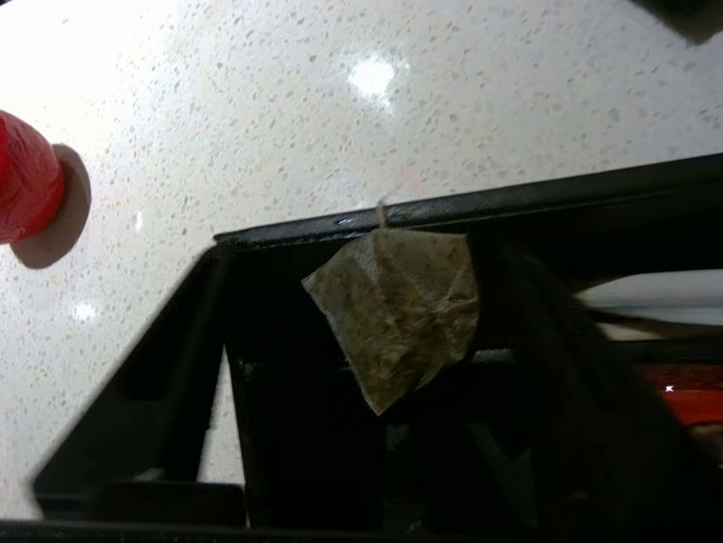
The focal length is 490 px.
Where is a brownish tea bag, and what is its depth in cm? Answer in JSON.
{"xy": [395, 310], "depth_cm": 11.2}
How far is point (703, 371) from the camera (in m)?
0.116
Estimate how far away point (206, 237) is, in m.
0.248
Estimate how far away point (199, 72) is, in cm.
27.2
